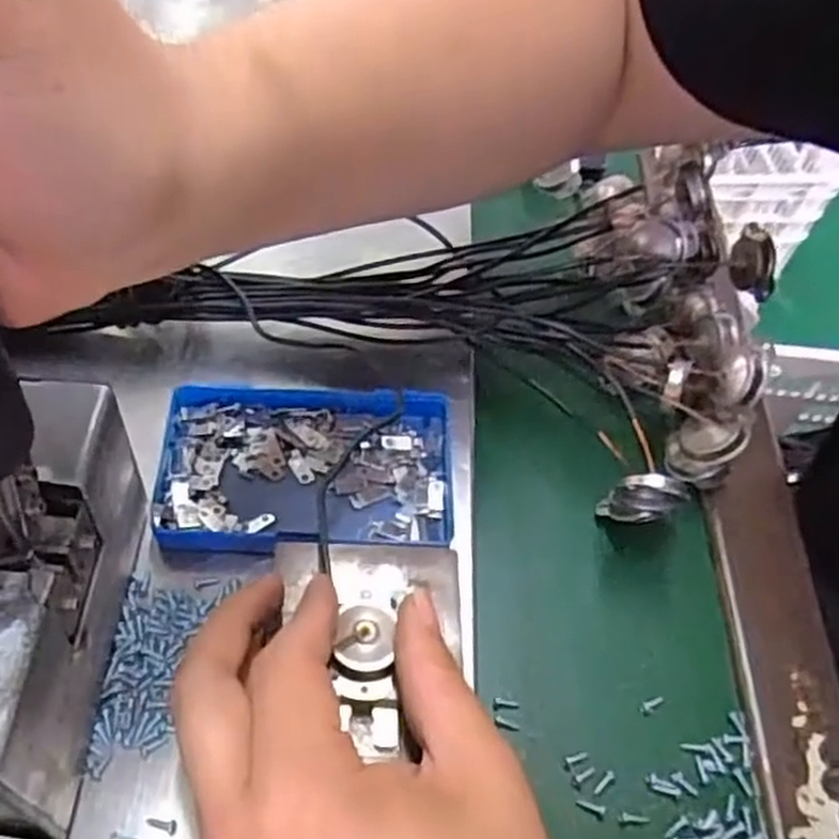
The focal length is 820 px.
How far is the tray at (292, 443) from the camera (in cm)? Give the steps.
Opposite edges: (156, 475), (451, 475)
True size ≈ 11.8 cm
Apparent size = 451 - 156 = 295 px
Distance = focal length · true size / apparent size = 820 · 11.8 / 295 = 32.8 cm
